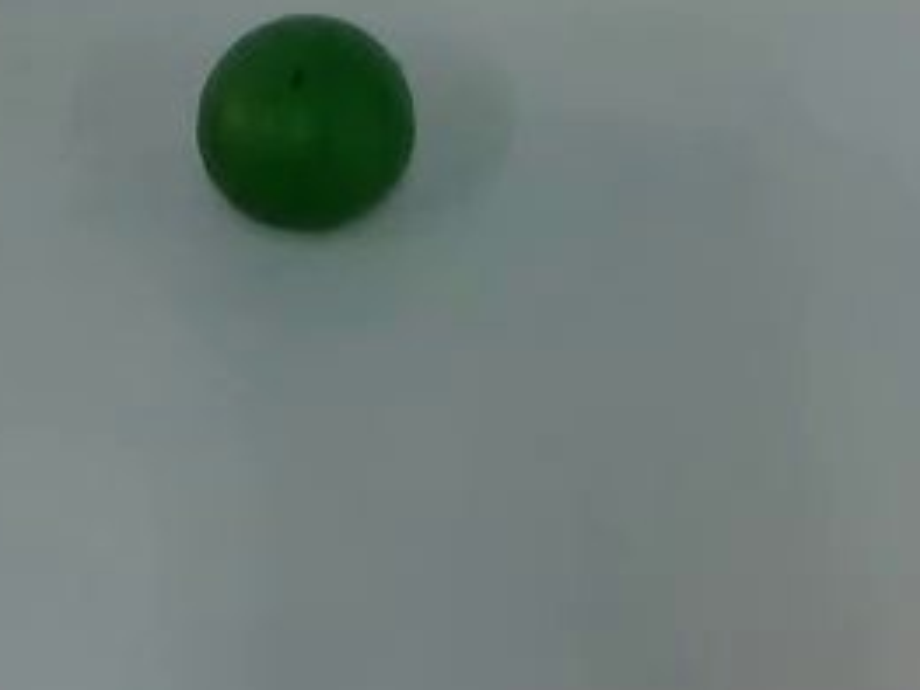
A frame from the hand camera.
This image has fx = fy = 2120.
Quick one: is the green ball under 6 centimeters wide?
yes
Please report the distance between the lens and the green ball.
Maybe 42.1 centimeters.
